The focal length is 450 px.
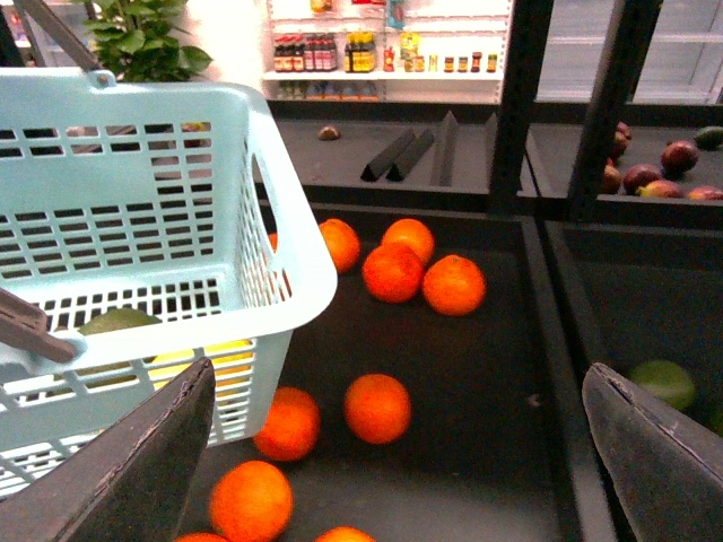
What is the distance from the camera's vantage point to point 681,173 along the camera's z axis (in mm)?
1089

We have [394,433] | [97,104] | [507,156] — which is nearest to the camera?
[97,104]

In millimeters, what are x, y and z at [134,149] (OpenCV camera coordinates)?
(-213, -119, 420)

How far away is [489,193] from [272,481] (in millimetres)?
657

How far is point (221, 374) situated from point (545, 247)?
26.89 inches

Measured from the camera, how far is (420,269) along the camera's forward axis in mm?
725

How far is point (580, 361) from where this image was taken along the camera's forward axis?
60.6cm

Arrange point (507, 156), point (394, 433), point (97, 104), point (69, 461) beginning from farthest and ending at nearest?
point (507, 156) > point (394, 433) > point (97, 104) > point (69, 461)

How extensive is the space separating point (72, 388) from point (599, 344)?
613 mm

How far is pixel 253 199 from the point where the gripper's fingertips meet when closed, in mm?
290

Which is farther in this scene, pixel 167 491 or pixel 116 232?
pixel 116 232

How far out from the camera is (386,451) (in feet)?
1.680

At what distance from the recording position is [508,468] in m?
0.495

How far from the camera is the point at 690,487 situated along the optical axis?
72mm

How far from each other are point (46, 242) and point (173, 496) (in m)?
0.441

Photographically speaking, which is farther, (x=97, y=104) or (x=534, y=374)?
(x=534, y=374)

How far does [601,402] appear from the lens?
0.309 ft

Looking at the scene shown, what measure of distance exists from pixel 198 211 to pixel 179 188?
0.033 metres

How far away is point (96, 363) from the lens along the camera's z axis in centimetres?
18.1

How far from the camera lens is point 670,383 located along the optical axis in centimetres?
54.2

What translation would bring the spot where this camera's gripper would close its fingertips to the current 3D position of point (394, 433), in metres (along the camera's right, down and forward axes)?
(0.029, 0.153, 0.401)

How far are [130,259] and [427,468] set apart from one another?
0.390 meters

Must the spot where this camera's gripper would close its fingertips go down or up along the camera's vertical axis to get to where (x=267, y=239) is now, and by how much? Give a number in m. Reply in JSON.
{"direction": "up", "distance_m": 0.049}

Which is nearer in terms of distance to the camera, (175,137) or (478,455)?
(175,137)

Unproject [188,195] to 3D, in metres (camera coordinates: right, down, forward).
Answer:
(-0.164, -0.076, 0.424)

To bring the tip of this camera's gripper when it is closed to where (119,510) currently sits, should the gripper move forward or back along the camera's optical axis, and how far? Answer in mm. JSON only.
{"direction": "back", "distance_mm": 33}

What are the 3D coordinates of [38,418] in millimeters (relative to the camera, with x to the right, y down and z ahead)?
(-162, 71, 223)
